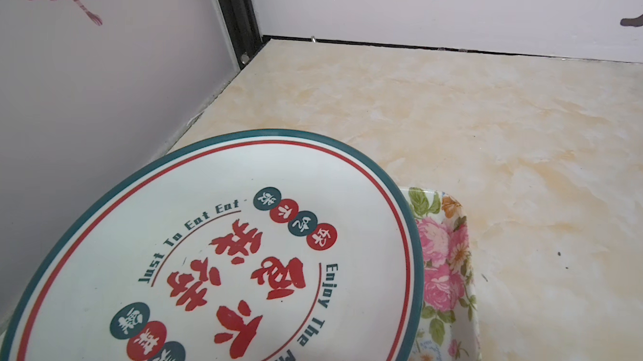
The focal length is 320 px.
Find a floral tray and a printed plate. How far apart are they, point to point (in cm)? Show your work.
Floral tray: at (454, 251), depth ≈ 18.9 cm
Printed plate: at (341, 210), depth ≈ 19.3 cm
Gap in the image plane ≈ 7.1 cm
Depth gap = 19.3 − 18.9 = 0.4 cm
Straight-line distance = √(gap in the image plane² + depth gap²) = √(7.1² + 0.4²) = 7.1 cm
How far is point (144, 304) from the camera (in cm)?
15.9
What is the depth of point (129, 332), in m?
0.150
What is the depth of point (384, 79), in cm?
32.7
